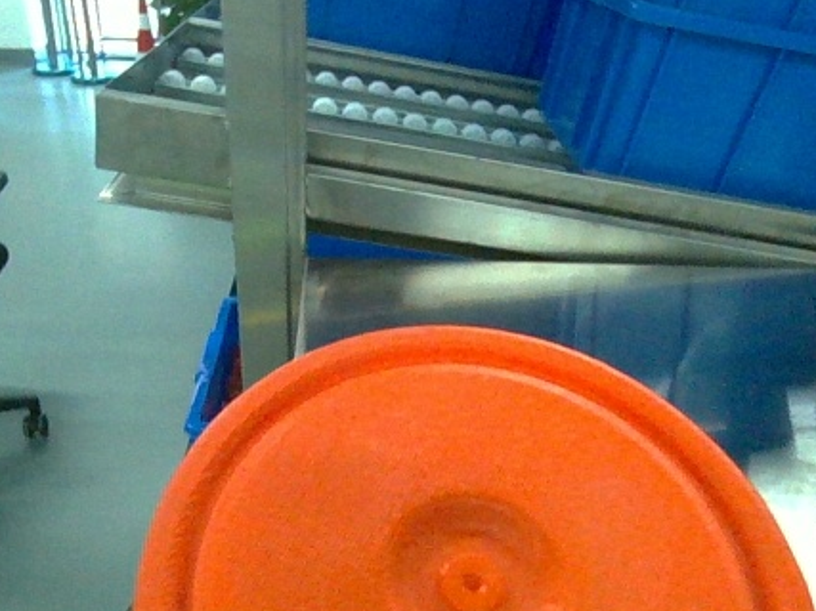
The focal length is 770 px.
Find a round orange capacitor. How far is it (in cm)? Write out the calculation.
Location: (457, 577)
Endpoints: (140, 572), (799, 572)
Size in the image = 799 - 140 = 659 px
True size ≈ 5.5 cm
Distance from the camera = focal length * true size / size in the image = 770 * 5.5 / 659 = 6.4 cm
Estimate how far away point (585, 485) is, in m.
0.067
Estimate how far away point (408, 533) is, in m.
0.067
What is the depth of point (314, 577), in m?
0.066
